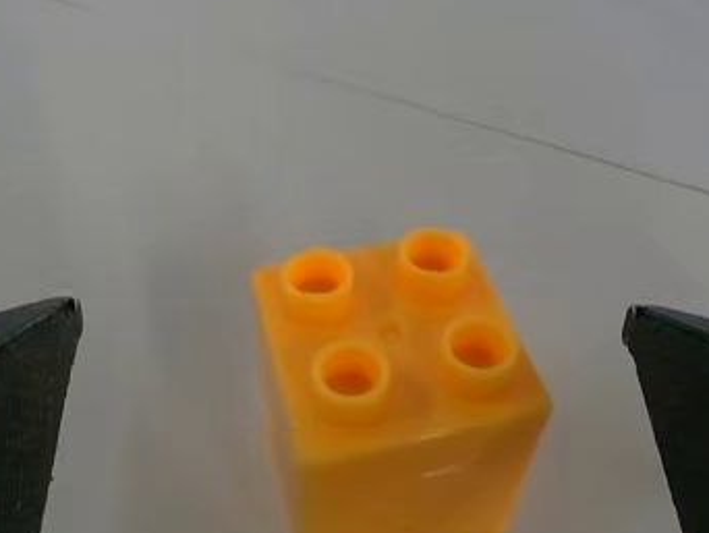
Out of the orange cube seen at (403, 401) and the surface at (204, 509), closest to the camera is the orange cube seen at (403, 401).
